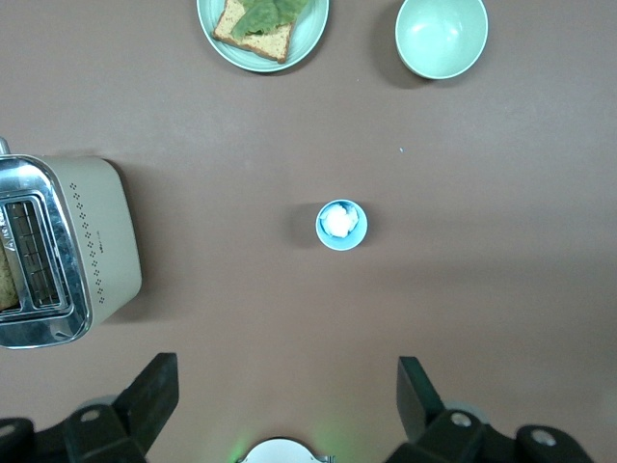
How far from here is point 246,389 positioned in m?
0.703

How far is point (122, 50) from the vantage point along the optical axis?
1.943 ft

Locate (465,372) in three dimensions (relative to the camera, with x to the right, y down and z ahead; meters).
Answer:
(0.289, 0.258, 0.699)

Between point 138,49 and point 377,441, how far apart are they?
819mm

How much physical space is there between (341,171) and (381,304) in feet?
0.813

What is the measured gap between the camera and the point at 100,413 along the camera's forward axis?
10.6 centimetres

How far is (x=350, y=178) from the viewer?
63.4 centimetres

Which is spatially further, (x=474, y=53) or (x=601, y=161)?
(x=601, y=161)

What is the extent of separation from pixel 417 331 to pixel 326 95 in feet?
1.462

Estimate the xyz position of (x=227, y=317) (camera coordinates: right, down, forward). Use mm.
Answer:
(-153, 149, 677)

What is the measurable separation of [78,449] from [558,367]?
0.827 meters

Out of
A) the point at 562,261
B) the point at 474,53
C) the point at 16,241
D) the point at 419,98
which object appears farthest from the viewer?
the point at 562,261

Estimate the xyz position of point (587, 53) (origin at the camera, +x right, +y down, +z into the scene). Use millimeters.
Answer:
(445, -294, 598)

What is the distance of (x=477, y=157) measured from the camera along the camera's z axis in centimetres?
62.8

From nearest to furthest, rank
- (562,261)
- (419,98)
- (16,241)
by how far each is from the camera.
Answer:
(16,241) < (419,98) < (562,261)

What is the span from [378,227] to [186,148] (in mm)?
351

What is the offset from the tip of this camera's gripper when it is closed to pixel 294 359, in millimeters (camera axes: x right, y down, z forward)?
(-21, 167, 528)

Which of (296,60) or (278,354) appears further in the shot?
(278,354)

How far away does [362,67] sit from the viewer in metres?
0.600

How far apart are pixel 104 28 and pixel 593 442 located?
115.3 cm

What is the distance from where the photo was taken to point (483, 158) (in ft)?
2.059

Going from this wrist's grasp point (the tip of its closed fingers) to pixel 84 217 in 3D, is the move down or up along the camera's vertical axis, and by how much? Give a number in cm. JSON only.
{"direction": "up", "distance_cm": 8.7}

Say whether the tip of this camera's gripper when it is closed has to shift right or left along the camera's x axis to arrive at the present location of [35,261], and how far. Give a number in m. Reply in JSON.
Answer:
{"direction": "left", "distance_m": 0.349}

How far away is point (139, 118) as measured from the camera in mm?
612

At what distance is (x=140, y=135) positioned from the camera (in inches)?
24.28

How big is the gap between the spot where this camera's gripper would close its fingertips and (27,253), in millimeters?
474

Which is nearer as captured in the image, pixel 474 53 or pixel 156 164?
pixel 474 53
